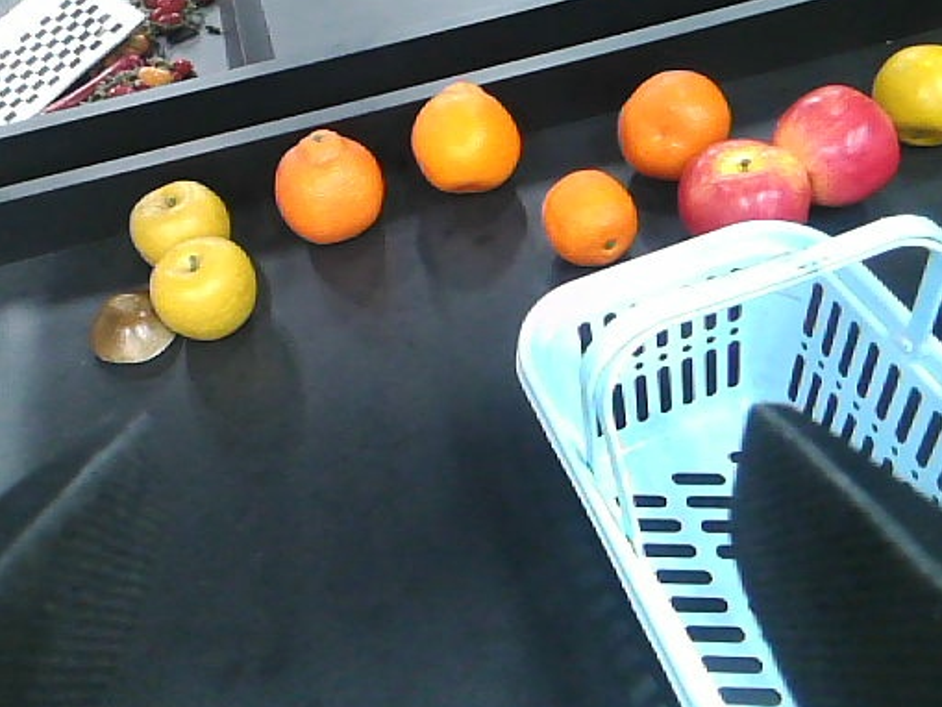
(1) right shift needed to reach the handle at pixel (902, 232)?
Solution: Yes.
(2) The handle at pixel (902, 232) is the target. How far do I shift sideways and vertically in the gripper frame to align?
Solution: Right: 193 millimetres and down: 67 millimetres.
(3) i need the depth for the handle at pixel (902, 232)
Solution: 386 millimetres.
